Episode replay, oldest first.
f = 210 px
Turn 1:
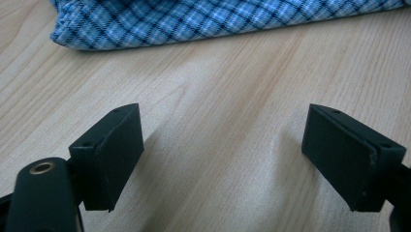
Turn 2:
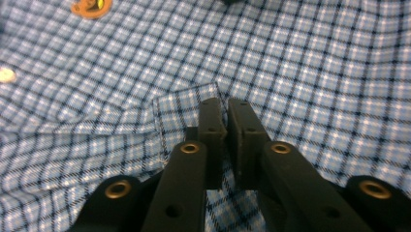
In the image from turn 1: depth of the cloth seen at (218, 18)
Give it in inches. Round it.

6

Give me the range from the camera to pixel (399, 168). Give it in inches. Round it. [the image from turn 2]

4

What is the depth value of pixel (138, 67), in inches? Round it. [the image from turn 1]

6

